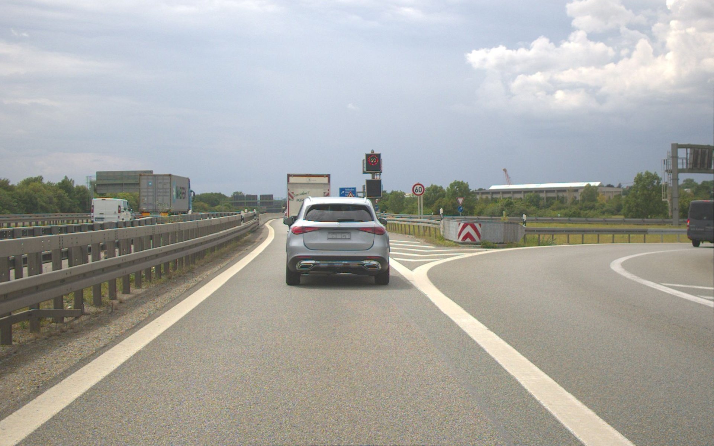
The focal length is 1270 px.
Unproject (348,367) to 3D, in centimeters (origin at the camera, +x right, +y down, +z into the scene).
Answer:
(-6, 135, 1165)

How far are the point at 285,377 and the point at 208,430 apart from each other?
8.32 feet

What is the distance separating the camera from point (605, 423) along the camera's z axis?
28.8ft

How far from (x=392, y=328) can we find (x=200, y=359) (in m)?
3.58

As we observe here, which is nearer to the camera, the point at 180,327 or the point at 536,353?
the point at 536,353

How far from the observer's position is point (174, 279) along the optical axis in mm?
25109

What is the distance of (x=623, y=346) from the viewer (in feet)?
44.3

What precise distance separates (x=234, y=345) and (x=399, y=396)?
12.4 ft

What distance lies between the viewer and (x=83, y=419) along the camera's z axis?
29.2 ft

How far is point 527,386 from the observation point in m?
10.5

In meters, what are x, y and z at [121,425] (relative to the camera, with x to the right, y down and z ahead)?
(-1.57, 1.39, 8.59)

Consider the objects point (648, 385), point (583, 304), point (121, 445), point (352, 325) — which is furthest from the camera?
point (583, 304)

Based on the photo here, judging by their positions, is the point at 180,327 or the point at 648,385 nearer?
the point at 648,385

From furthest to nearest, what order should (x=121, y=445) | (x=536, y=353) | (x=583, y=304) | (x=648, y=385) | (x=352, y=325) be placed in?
(x=583, y=304) → (x=352, y=325) → (x=536, y=353) → (x=648, y=385) → (x=121, y=445)

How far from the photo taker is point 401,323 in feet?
52.1

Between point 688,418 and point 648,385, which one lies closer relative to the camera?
point 688,418

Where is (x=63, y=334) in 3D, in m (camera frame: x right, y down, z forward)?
(-3.43, 1.36, 15.02)

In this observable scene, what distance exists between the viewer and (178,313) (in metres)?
17.3

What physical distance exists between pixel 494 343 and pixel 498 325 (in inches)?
79.8

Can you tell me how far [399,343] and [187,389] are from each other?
382 centimetres

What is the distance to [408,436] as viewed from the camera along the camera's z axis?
8.38m

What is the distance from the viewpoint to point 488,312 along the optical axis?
17.4m

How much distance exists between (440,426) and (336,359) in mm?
3672
